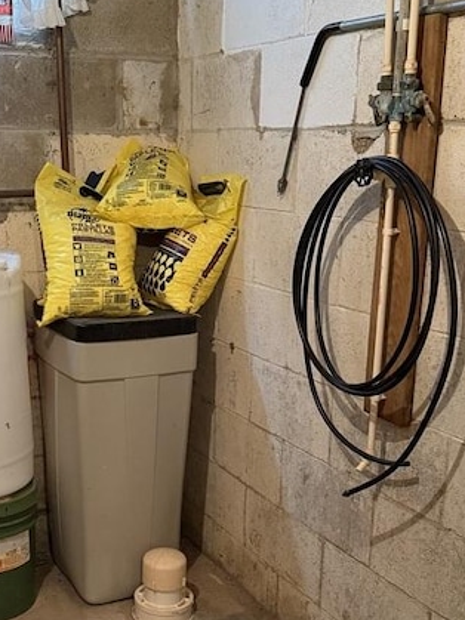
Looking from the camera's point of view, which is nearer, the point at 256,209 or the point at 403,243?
the point at 403,243

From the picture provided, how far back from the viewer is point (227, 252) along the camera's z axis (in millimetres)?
2803

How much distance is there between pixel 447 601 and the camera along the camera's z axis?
202 centimetres

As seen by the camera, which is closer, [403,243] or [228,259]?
[403,243]

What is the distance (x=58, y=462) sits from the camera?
9.24ft

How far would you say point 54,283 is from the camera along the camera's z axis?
8.55 feet

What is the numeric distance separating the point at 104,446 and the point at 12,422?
29 cm

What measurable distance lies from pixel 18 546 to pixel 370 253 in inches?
54.6

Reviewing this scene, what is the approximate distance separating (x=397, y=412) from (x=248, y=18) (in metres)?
1.26

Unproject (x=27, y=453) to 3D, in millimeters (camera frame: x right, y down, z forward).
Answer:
(-631, 440, 2651)

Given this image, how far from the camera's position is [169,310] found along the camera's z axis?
9.08ft

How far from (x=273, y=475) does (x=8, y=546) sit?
0.85 m

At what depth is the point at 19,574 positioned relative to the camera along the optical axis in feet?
8.75

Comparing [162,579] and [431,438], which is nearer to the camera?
[431,438]

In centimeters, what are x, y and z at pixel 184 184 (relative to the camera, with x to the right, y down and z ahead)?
(-15, -39, 285)

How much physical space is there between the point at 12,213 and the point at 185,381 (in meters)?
0.78

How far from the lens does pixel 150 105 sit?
307 cm

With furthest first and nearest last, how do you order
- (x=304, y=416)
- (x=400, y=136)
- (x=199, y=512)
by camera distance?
(x=199, y=512), (x=304, y=416), (x=400, y=136)

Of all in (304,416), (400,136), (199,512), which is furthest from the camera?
(199,512)

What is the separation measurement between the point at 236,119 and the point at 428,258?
0.98 meters

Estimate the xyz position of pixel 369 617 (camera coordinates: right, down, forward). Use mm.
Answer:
(363, 810, 2282)

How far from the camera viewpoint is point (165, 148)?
3047mm

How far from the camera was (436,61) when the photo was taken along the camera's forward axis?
1.97 metres
